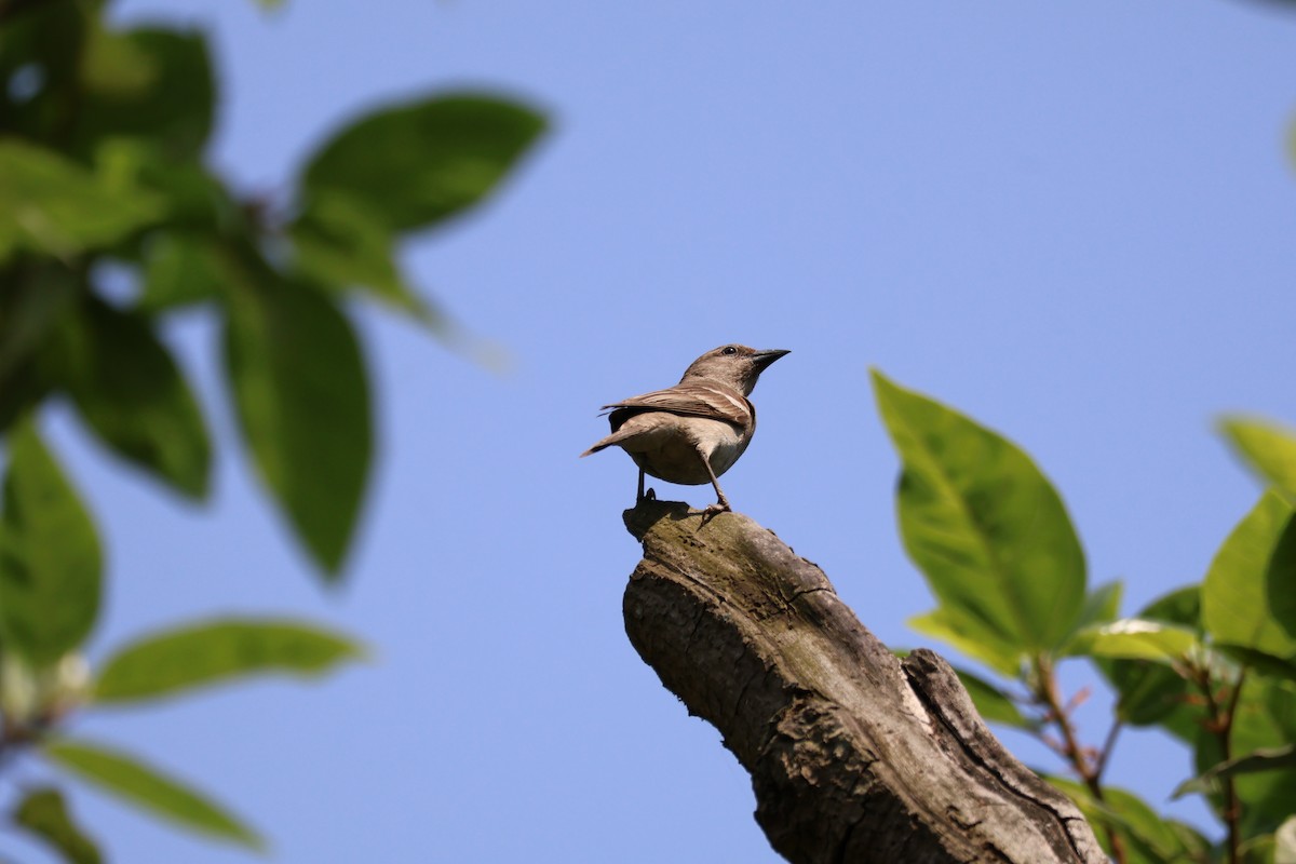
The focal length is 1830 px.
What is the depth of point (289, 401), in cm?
36.6
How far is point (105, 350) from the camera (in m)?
0.38
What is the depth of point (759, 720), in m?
0.55
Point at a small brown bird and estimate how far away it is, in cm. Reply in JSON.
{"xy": [692, 420], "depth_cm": 81.9}
